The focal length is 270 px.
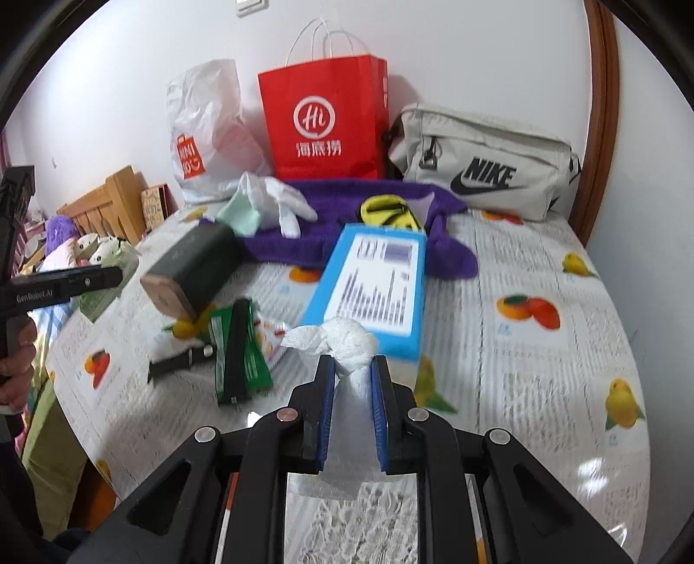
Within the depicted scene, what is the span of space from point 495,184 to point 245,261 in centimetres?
42.3

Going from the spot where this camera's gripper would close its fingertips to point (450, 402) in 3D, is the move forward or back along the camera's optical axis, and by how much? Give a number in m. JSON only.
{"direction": "forward", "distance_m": 0.066}

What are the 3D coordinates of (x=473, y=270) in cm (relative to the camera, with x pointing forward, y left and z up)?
(30.3, -14.8, 3.0)

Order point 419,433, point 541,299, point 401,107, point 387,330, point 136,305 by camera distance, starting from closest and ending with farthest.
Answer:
1. point 419,433
2. point 387,330
3. point 541,299
4. point 136,305
5. point 401,107

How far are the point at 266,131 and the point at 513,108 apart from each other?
22.82 inches

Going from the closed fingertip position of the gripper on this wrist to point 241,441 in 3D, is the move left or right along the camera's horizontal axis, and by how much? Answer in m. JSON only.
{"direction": "left", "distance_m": 0.034}

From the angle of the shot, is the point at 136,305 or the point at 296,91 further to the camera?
the point at 296,91

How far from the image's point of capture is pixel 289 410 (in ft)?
0.247

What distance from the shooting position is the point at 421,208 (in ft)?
1.205

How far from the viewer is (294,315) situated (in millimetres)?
278

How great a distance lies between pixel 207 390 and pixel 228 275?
6.41 inches

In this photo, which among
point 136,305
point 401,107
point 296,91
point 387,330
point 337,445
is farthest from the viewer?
point 401,107

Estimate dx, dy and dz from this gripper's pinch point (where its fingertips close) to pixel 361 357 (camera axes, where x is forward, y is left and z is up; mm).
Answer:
(-15, -3, 9)

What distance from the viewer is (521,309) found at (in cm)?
25.8

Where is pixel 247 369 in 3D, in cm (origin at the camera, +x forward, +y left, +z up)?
(21.8, 9.3, -6.6)

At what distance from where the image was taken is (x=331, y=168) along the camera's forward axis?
1.578ft

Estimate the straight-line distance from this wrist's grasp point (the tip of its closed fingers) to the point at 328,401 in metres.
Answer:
0.043

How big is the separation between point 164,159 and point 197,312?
0.783m

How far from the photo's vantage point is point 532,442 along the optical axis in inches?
6.11

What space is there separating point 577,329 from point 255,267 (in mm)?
416

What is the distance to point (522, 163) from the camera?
0.353 metres

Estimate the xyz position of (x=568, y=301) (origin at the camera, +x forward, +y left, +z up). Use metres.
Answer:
(0.259, -0.275, -0.009)

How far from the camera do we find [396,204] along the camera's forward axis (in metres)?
0.366

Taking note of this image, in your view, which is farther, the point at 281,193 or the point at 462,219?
the point at 462,219

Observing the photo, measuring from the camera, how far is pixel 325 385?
91 millimetres

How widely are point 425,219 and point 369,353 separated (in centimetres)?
28.5

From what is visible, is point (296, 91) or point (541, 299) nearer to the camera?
point (541, 299)
